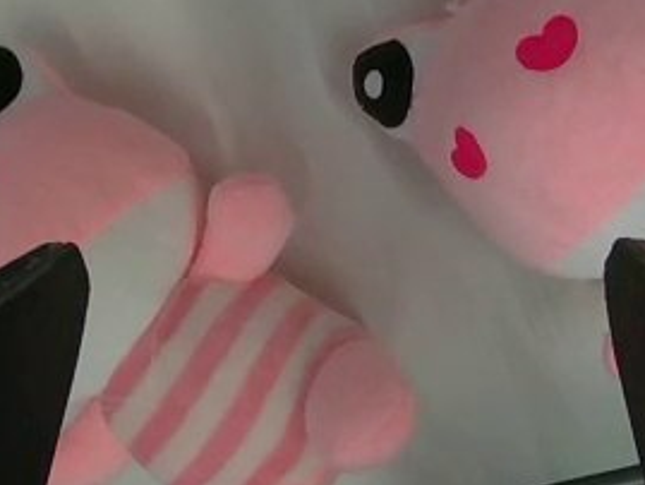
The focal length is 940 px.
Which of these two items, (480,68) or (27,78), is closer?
(480,68)

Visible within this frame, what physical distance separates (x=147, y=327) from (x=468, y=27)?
0.140 metres

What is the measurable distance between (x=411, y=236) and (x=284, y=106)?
0.066 m

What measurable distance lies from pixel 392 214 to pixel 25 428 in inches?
8.92

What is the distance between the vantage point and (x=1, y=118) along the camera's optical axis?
0.311m

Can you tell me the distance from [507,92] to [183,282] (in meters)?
0.130

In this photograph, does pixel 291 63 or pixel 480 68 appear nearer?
pixel 480 68

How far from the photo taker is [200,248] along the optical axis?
31.5 centimetres

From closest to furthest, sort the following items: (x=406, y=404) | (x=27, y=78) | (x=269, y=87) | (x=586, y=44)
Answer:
(x=586, y=44), (x=406, y=404), (x=27, y=78), (x=269, y=87)

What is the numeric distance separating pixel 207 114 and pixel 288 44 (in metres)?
0.041

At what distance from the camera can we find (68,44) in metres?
0.354

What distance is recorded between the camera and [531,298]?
33.8cm

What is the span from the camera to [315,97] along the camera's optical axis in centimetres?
33.6

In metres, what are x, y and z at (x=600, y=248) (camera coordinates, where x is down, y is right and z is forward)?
(0.001, 0.075, 0.254)

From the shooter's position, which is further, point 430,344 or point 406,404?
point 430,344

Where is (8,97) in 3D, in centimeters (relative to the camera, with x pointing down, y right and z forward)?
(-5.0, -10.7, 31.6)

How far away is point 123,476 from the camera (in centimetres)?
40.3

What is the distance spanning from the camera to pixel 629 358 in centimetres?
13.8

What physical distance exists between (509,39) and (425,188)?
0.102 meters

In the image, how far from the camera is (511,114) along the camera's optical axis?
0.239 metres

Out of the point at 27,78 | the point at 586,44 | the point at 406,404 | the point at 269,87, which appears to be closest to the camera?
the point at 586,44

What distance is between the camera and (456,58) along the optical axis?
10.07 inches

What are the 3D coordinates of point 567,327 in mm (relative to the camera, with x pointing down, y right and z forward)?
(30, 87, 338)
